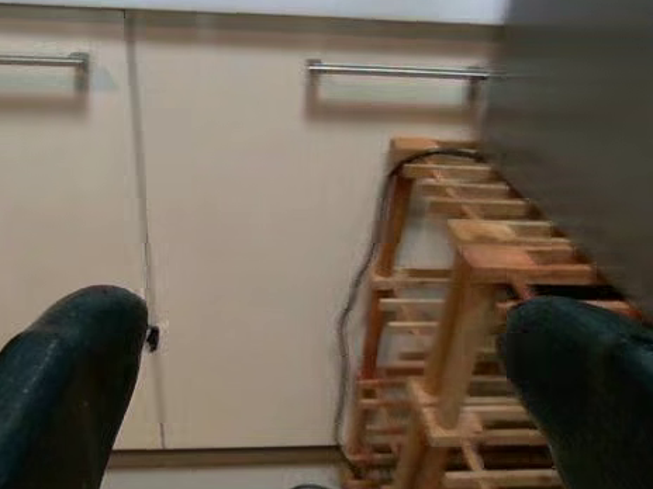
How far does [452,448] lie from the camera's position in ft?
1.700

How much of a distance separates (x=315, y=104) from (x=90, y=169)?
0.259 m

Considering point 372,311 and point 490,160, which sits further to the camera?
point 372,311

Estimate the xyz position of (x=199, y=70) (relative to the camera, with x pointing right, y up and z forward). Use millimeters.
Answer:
(-131, 178, 575)

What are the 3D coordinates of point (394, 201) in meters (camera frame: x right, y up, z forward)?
(0.075, 0.048, 0.646)

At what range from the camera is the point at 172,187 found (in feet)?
2.083

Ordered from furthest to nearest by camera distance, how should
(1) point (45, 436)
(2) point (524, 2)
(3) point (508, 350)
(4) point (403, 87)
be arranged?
(4) point (403, 87), (2) point (524, 2), (3) point (508, 350), (1) point (45, 436)

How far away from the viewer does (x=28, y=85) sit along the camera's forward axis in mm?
559

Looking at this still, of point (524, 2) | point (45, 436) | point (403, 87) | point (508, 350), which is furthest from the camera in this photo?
point (403, 87)

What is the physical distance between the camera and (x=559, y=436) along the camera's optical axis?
0.092 metres

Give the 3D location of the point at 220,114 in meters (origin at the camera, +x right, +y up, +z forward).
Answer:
(-0.114, 0.138, 0.599)

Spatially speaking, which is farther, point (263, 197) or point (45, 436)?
point (263, 197)

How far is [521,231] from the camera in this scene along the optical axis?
18.35 inches

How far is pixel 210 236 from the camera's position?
672 millimetres

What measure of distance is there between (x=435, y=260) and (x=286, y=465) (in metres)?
0.486

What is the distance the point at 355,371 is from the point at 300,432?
0.479 ft

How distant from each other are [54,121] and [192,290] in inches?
10.13

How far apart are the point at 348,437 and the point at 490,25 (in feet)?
2.035

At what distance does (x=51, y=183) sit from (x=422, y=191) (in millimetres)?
408

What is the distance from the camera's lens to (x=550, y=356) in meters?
0.093

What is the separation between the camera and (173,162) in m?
0.620

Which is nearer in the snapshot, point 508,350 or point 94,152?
point 508,350

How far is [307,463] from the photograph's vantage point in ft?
3.136
